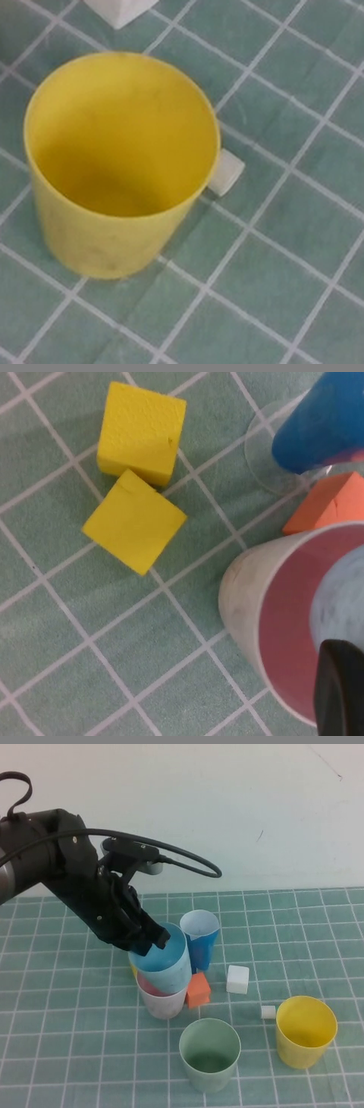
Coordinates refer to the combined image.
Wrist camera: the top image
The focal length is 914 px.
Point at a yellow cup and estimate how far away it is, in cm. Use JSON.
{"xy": [117, 161], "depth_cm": 43.6}
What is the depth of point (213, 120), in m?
0.38
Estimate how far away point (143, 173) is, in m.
0.44
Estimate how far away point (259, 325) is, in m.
0.43
